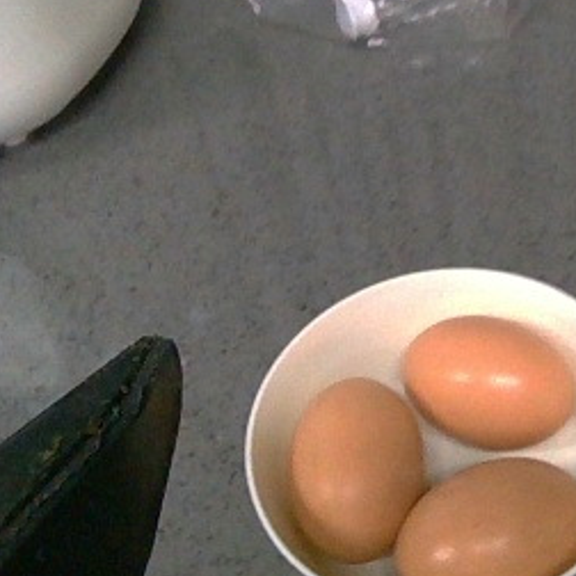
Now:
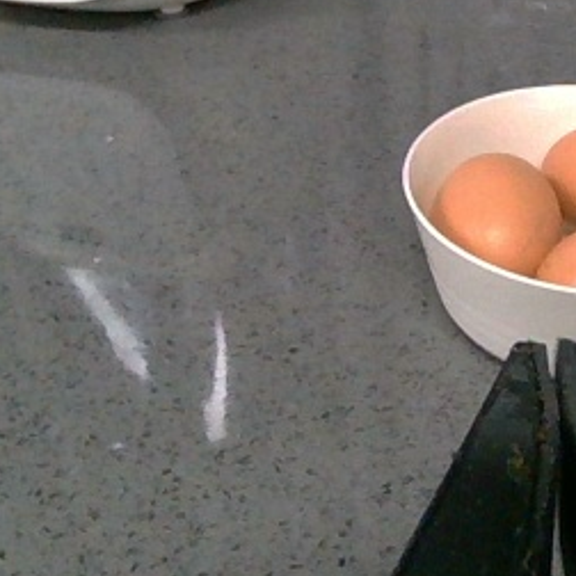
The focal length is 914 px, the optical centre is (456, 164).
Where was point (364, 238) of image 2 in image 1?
[232, 460]
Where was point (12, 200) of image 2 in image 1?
out of view
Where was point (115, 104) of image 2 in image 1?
out of view
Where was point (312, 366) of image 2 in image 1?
out of view
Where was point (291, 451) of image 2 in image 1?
out of view
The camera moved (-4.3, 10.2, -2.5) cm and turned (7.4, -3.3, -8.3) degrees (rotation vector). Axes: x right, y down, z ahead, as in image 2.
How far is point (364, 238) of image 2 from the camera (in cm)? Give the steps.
Same point in image 1: (232, 460)
Lens distortion: small
Corrected for the turn = (232, 460) rotated by (-7.4, 3.3, 8.3) degrees = (227, 557)
Disparity in y = 557 - 238 = 319 px
Pixels from centre = 557 - 164 = 393 px
Depth = (focal length * move down - pixels from centre * move ahead) / disparity = (914 * 10.2 - 393 * (-2.5)) / 319 = (9322.8 - (-982.5)) / 319 = 10305.3 / 319 = 32.3 cm
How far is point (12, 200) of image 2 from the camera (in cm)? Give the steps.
Same point in image 1: out of view, so can't triangulate
Depth by eye ~ 34.5 cm
